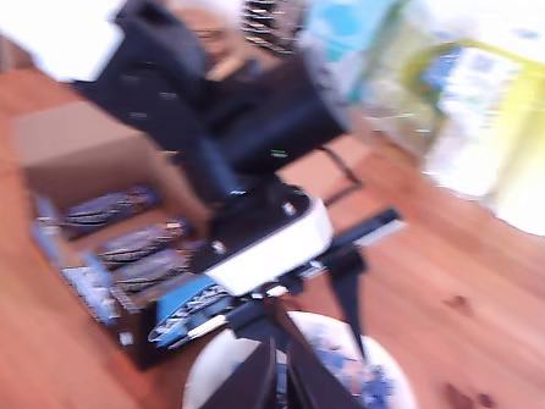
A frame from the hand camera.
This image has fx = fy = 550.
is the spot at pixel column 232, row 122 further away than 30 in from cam no
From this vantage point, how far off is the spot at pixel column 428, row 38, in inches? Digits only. 31.9
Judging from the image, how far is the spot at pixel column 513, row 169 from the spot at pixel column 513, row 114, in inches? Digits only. 3.0
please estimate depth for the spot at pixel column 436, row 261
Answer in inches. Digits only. 26.4
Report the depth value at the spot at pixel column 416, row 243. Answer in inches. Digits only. 27.3
